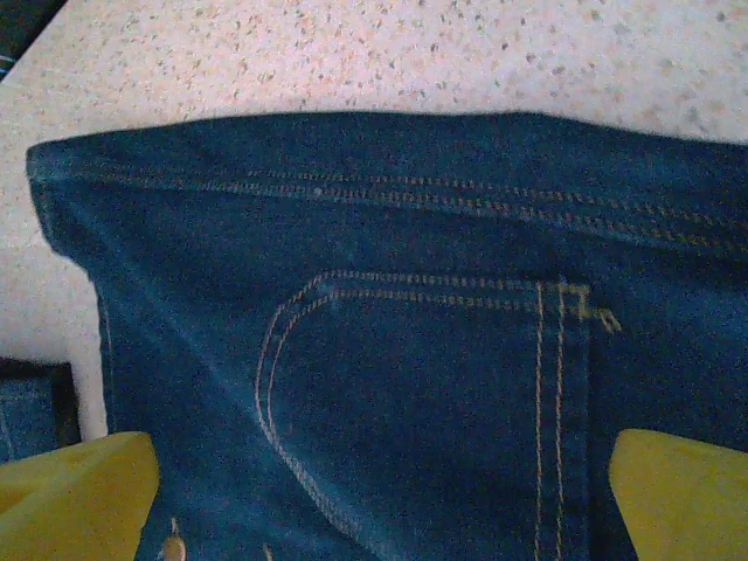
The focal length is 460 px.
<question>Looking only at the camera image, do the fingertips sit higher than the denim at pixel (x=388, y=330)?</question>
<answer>no</answer>
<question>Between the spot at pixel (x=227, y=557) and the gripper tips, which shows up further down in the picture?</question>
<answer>the spot at pixel (x=227, y=557)</answer>
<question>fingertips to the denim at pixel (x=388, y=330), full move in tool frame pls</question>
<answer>right by 0.1 inches, down by 0.8 inches, forward by 3.2 inches</answer>
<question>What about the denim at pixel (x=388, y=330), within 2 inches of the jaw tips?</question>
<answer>no</answer>
